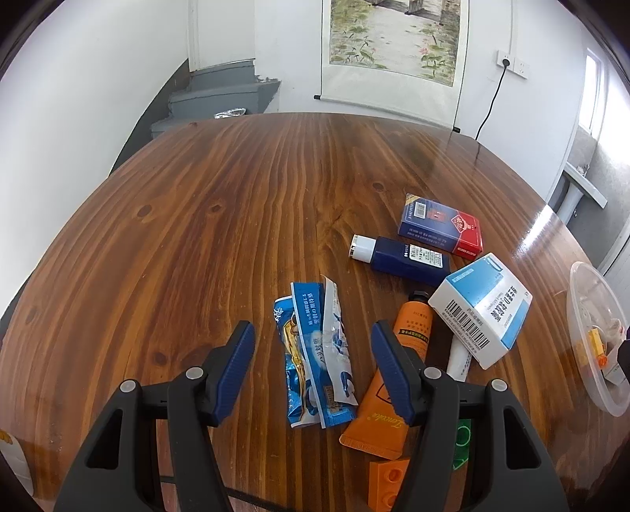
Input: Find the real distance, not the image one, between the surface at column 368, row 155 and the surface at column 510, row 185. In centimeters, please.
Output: 32.7 centimeters.
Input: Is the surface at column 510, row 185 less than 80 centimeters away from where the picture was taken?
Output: Yes.
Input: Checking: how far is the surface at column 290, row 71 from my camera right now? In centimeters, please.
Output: 107.4 centimeters.
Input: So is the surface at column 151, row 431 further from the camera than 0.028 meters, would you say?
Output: Yes.
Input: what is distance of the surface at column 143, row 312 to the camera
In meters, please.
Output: 0.162 meters.
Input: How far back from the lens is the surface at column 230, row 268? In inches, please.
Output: 7.8 inches.
